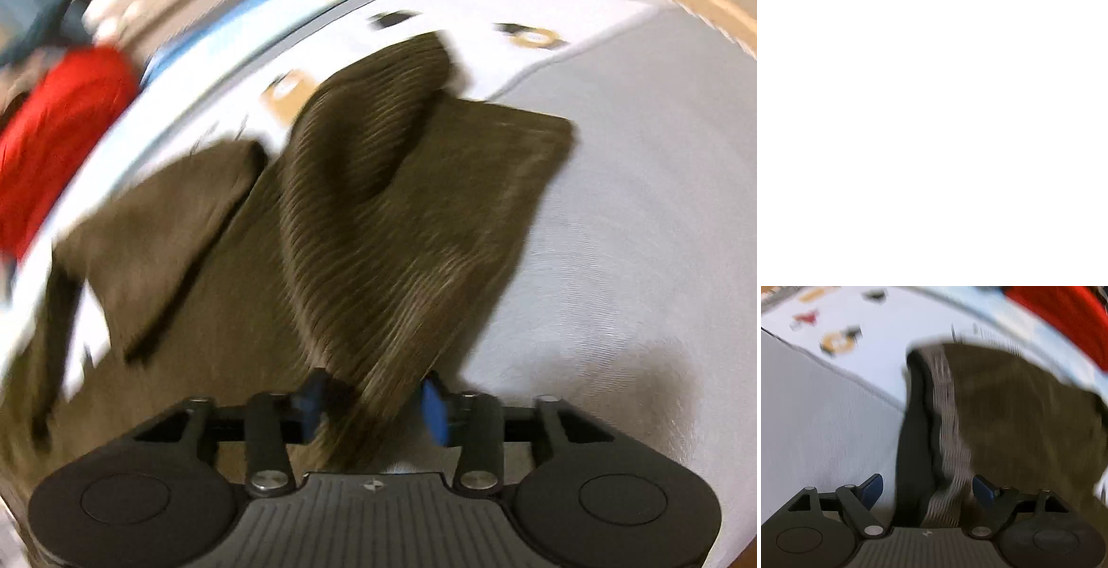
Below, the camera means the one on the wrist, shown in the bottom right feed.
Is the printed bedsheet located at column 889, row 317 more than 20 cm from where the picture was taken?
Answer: Yes
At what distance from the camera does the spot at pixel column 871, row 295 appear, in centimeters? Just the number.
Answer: 32.7
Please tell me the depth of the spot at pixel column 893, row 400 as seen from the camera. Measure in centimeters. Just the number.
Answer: 22.4
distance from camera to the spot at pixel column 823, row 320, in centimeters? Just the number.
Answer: 26.3
